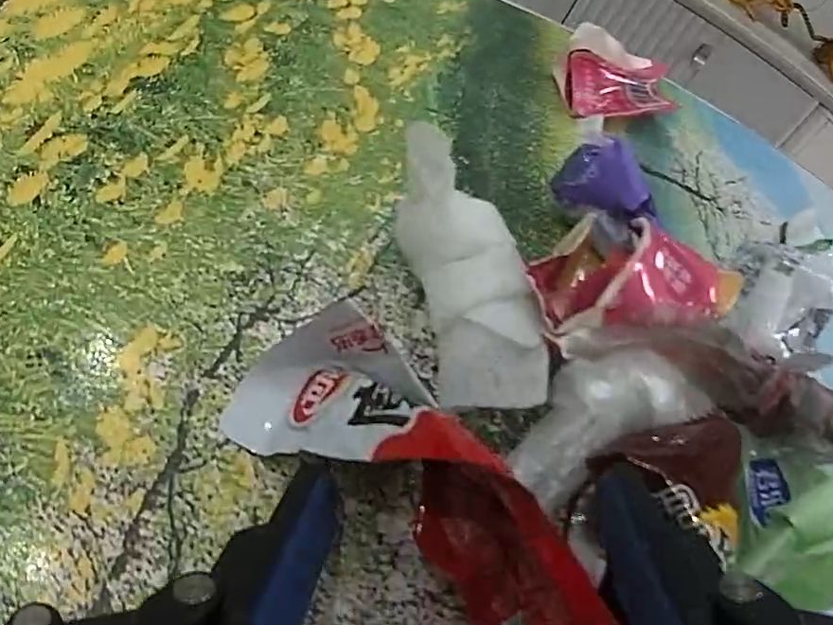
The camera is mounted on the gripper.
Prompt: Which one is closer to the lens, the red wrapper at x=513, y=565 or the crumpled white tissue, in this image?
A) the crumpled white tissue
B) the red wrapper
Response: B

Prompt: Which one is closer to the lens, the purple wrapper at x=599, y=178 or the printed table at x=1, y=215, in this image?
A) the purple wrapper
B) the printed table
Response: B

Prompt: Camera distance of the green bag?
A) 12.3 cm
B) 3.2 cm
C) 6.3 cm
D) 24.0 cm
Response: A

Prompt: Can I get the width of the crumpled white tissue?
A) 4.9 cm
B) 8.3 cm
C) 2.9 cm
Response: C

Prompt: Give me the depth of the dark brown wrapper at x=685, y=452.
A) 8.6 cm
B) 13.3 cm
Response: B

